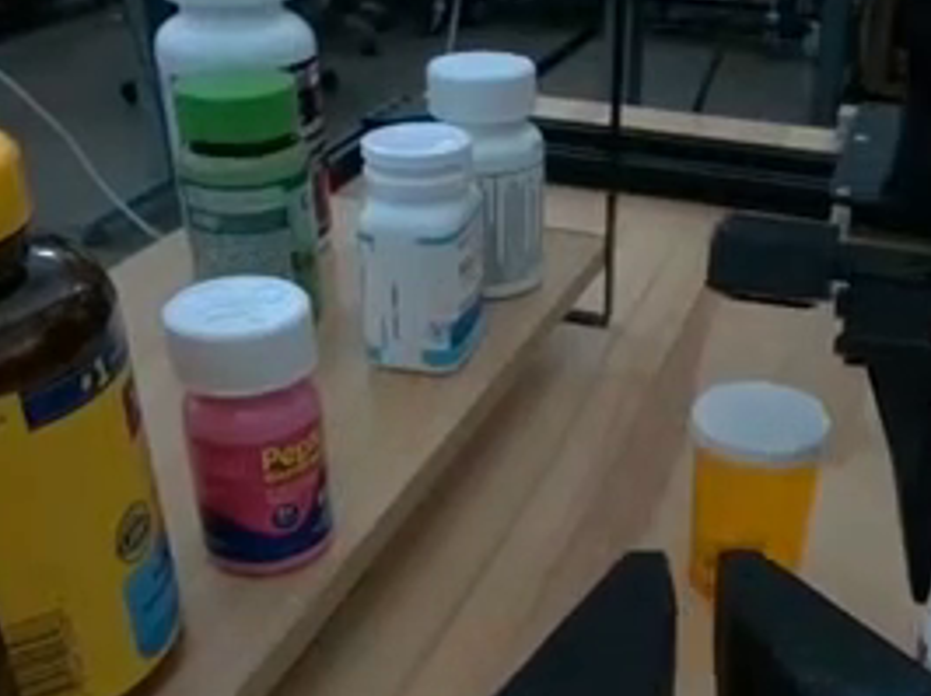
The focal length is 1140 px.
Query: Which one is closer up, the pink medicine bottle at [236, 320] or the small white bottle at [425, 201]?
Result: pink medicine bottle
Query: Need the small white bottle at [425, 201]'s length. (Unit: inches) Leave out the unit.
Result: 4
Query: The pink medicine bottle at [236, 320], length end to end in inches? Leave out the unit.
Result: 3
